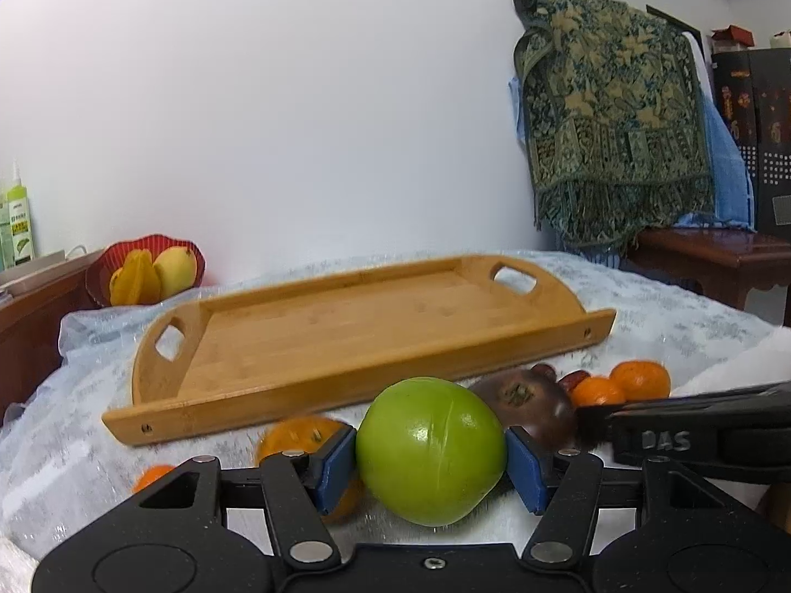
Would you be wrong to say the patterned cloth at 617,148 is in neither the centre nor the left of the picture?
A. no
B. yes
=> A.
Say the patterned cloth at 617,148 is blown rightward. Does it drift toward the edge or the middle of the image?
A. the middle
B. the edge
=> B.
